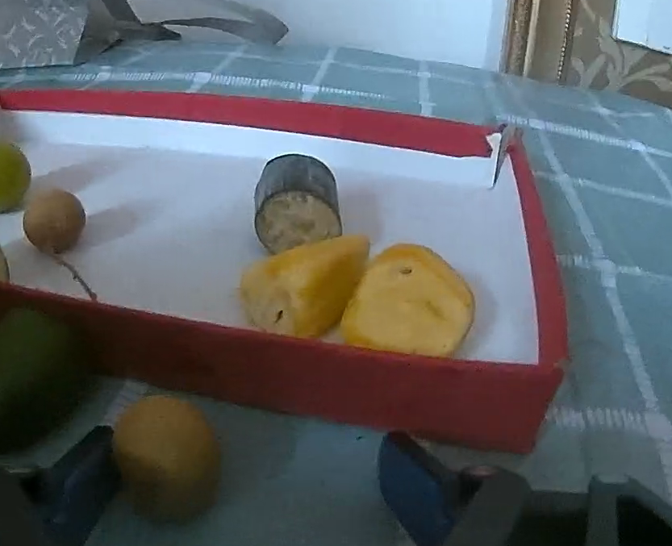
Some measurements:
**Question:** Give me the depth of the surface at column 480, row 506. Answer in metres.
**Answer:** 0.082

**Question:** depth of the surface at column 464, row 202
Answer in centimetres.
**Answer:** 30.5

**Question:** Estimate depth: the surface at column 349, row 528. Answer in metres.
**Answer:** 0.149

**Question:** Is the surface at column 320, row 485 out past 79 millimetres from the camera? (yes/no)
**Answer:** yes

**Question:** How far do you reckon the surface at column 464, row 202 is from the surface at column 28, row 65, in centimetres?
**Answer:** 41.0

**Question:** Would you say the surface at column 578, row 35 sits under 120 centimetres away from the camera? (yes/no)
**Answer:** yes

